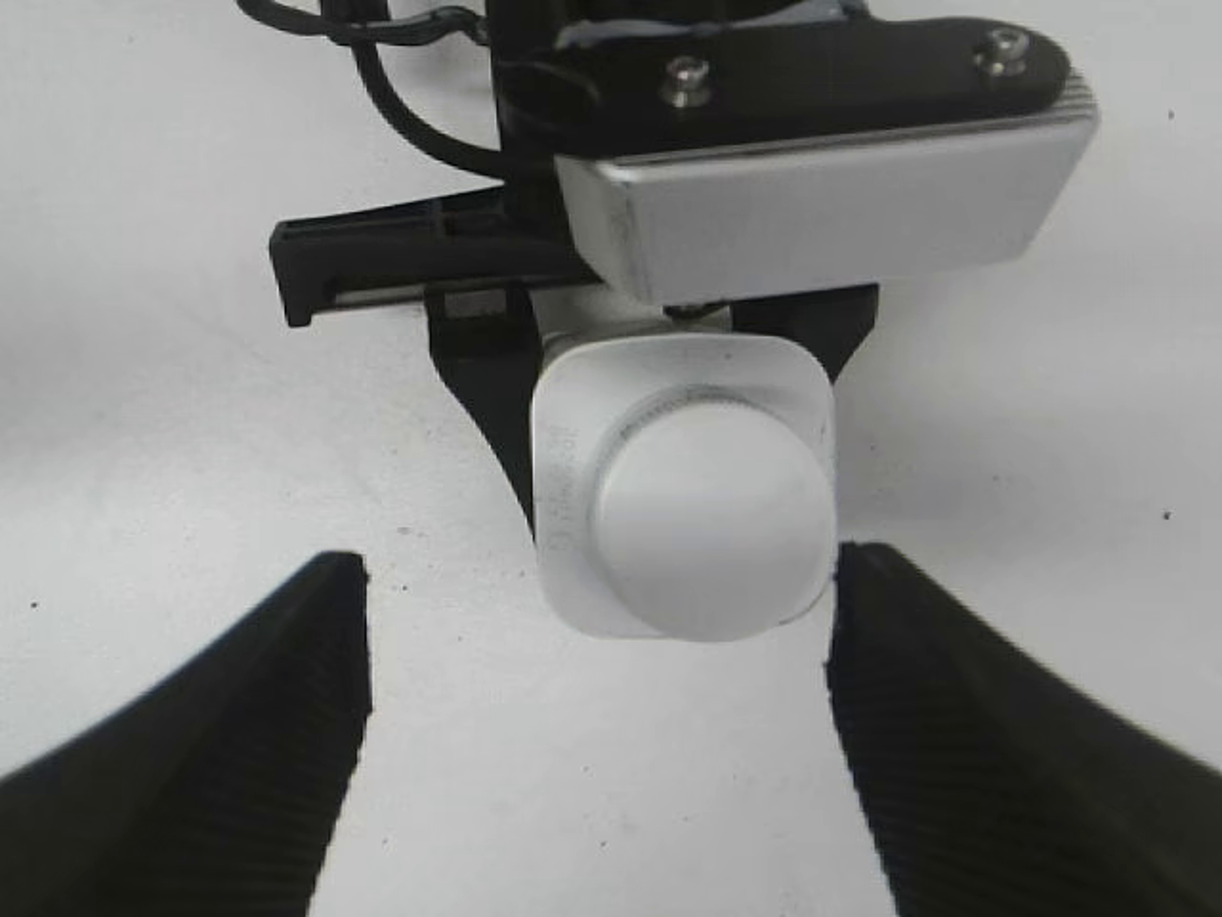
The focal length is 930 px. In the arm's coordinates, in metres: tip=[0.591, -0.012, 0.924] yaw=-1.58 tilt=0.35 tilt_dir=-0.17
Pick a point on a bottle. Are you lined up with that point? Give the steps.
Bottle: pixel (566, 478)
Spot straight below the gripper: (590, 561)
Error right in the image ≈ -0.003 m
Error up in the image ≈ 0.011 m
Image right, in the arm's axes = (cos(yaw), sin(yaw)) = (cos(-1.58), sin(-1.58)) = (-0.009, -1.000)
Image up, in the arm's axes = (-sin(yaw), cos(yaw)) = (1.000, -0.009)
Move = error right × image right + error up × image up = -0.003 × (-0.009, -1.000) + 0.011 × (1.000, -0.009) = (0.011, 0.003) m
Goal = tip + move = (0.591, -0.012) + (0.011, 0.003) = (0.602, -0.009) m
Distance to move = √(0.011² + 0.003²) = 0.011 m
Lined up (within 0.02 m)? 0.011 < 0.02, so yes
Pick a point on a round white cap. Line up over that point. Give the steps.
Round white cap: pixel (711, 516)
Spot straight below the gripper: (590, 561)
Error right in the image ≈ 0.020 m
Error up in the image ≈ 0.007 m
Image right, in the arm's axes = (cos(yaw), sin(yaw)) = (cos(-1.58), sin(-1.58)) = (-0.009, -1.000)
Image up, in the arm's axes = (-sin(yaw), cos(yaw)) = (1.000, -0.009)
Move = error right × image right + error up × image up = 0.020 × (-0.009, -1.000) + 0.007 × (1.000, -0.009) = (0.007, -0.020) m
Goal = tip + move = (0.591, -0.012) + (0.007, -0.020) = (0.598, -0.032) m
Distance to move = √(0.007² + (-0.020)²) = 0.021 m
Lined up before the move (within 0.02 m)? 0.021 ≥ 0.02, so no
